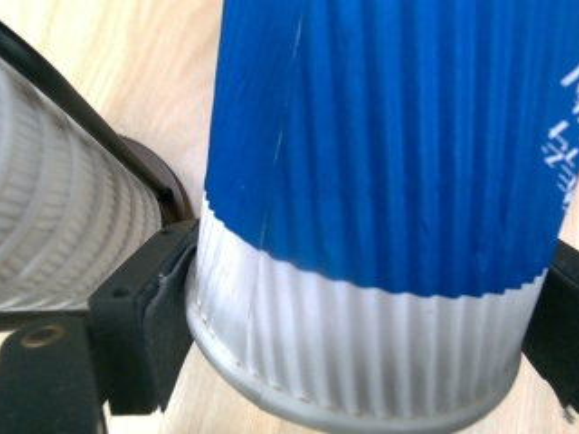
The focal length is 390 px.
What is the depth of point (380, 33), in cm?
4.3
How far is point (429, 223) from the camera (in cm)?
5.0
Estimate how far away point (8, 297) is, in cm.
12.1
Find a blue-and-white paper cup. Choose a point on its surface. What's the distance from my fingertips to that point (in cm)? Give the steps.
Where the fingertips would meet: pixel (343, 243), depth ~ 11.4 cm
Blue-and-white paper cup: pixel (406, 111), depth ~ 4.5 cm
Forward = object depth - fingertip depth = 4.5 - 11.4 = -6.9 cm
Right of the fingertips ~ 0.2 cm
Down from the fingertips ~ -2.0 cm
Total distance = sqrt(forward**2 + right**2 + down**2) = sqrt((-6.9)**2 + 0.2**2 + (-2.0)**2) = 7.2 cm
